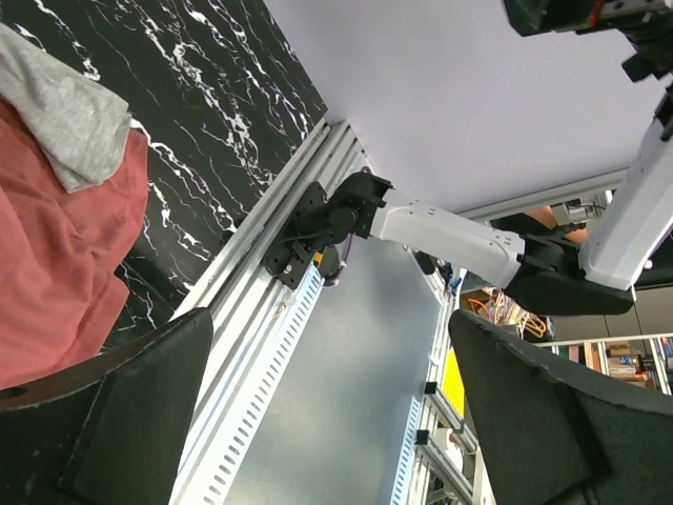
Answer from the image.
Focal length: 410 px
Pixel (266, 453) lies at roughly 50.3 centimeters from the camera.
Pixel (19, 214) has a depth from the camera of 29.5 centimeters.
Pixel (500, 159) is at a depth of 80.1 centimeters.
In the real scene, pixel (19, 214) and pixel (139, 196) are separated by 13.9 centimeters, point to point.
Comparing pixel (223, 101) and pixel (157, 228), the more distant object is pixel (223, 101).
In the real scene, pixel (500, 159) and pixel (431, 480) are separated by 66.3 centimeters, point to point.
